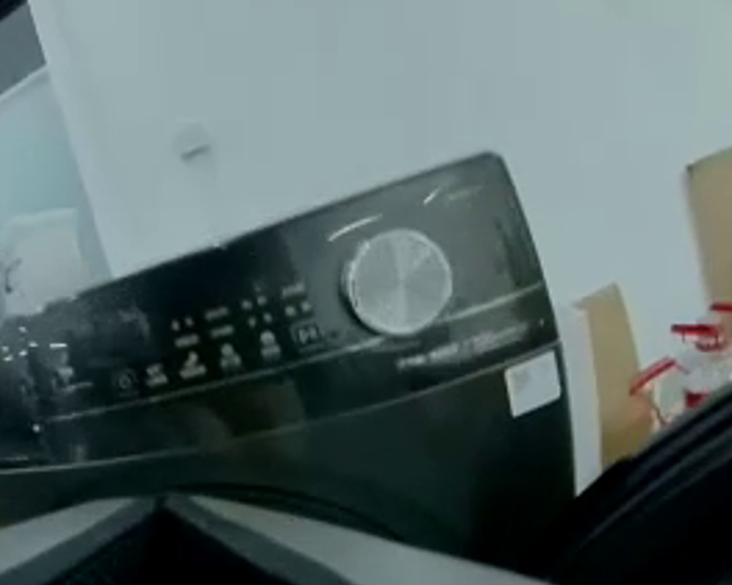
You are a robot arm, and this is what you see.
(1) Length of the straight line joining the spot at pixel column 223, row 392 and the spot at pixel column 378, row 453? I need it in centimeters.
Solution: 11.1 cm
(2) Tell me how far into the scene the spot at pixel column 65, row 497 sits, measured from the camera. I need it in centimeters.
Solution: 25.7 cm
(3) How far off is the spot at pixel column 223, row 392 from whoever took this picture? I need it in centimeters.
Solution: 26.3 cm
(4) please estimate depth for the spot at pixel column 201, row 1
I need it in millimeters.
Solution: 1024 mm
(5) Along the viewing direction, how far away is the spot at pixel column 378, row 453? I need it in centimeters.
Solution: 28.4 cm
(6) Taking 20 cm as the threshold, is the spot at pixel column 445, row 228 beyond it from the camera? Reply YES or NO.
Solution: YES
